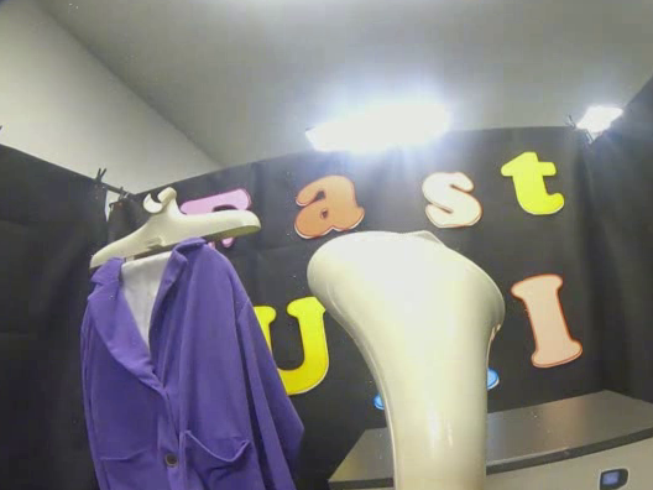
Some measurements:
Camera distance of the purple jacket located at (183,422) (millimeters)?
524
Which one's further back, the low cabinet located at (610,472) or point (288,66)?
point (288,66)
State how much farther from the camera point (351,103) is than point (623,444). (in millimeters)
2707
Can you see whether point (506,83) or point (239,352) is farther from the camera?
point (506,83)
